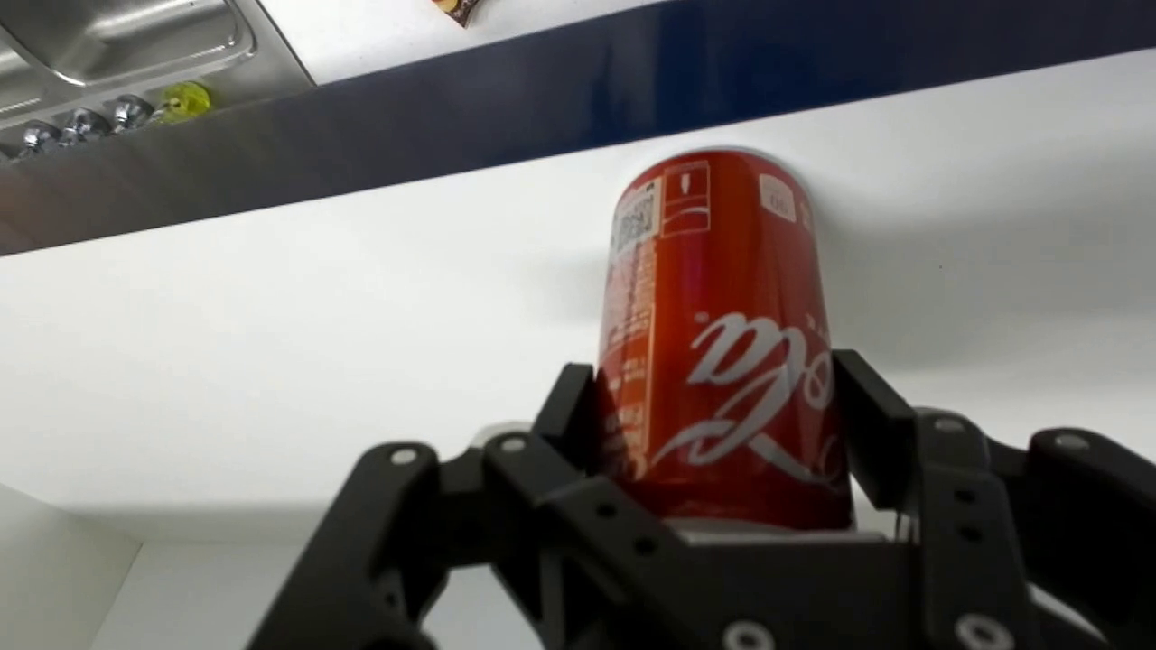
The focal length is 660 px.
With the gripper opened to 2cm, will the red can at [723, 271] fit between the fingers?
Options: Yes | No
No
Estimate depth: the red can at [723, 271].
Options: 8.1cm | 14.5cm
14.5cm
